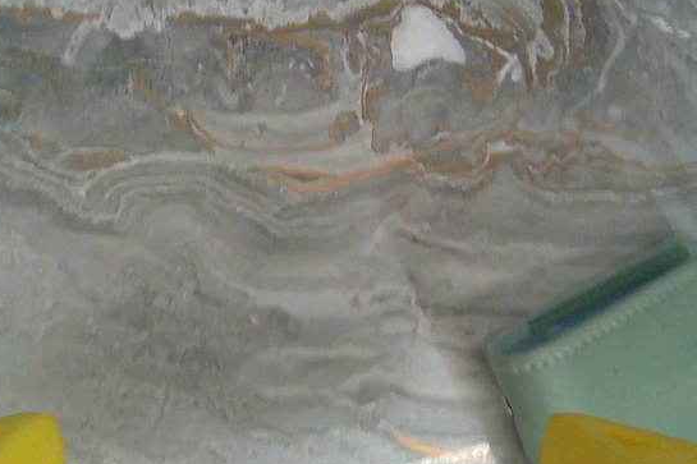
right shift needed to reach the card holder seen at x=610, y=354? Yep
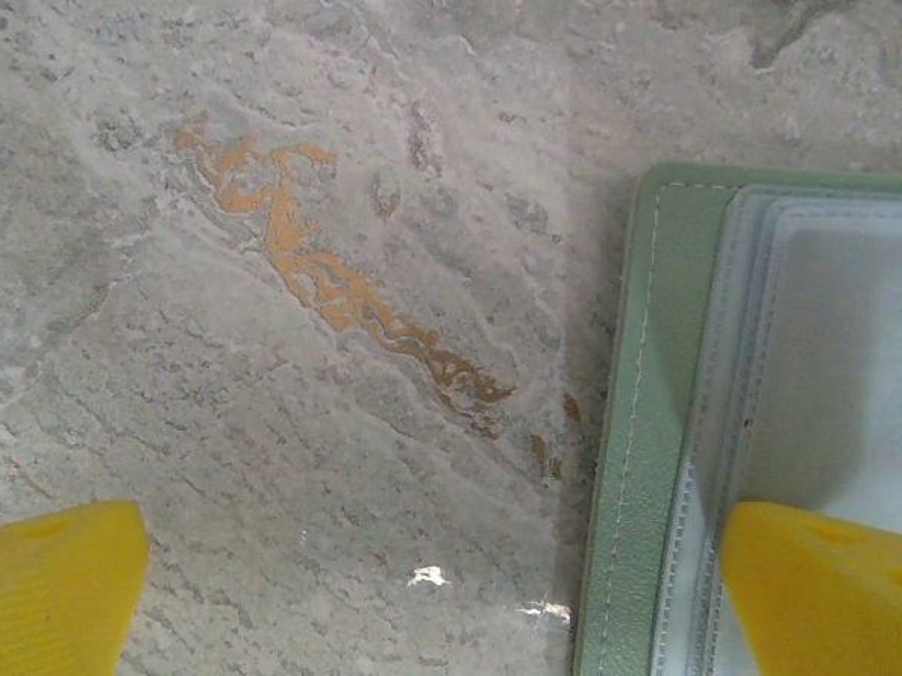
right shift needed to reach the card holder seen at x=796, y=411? Yep
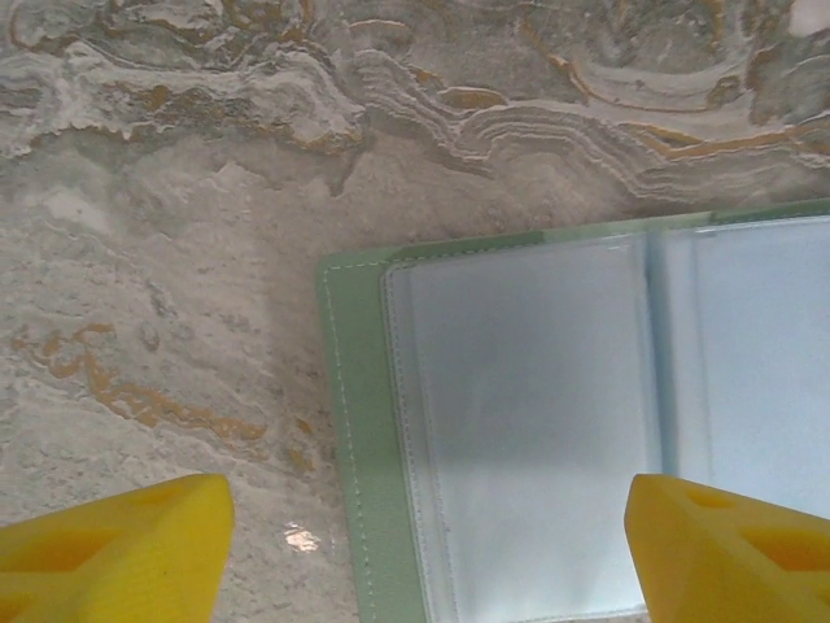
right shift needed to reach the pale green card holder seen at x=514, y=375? Yep
